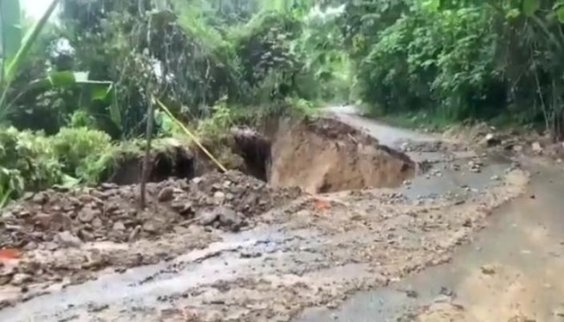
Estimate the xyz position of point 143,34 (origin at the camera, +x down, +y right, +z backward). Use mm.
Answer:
(-1525, -1679, -8953)

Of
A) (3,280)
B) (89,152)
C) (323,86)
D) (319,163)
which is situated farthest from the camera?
(323,86)

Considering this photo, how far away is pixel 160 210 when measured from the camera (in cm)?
515

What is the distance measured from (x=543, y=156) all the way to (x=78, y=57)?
5.61 meters

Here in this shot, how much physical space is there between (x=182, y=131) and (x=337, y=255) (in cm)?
500

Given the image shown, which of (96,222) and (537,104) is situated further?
(537,104)

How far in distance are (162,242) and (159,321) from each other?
58.8 inches

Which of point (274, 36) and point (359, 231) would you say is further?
point (274, 36)

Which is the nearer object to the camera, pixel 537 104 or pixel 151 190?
pixel 151 190

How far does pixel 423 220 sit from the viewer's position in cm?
489

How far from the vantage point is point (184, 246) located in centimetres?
440

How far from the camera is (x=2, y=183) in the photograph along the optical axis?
5.60 m

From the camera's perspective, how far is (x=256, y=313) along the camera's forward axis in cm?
312

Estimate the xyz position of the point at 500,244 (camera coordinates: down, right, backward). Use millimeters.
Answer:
(489, 1280, -4324)

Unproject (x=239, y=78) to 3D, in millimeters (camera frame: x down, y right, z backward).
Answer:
(-1114, -581, -10055)

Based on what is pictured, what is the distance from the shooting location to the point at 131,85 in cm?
870

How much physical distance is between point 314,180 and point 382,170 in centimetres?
169

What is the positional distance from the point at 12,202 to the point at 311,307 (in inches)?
111

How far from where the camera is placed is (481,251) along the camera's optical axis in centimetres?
418

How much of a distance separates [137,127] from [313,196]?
372 cm

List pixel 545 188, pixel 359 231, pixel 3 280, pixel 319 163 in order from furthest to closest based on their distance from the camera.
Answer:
pixel 319 163 > pixel 545 188 > pixel 359 231 > pixel 3 280

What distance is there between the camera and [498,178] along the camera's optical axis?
6.36m

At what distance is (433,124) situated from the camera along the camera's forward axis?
1005 cm
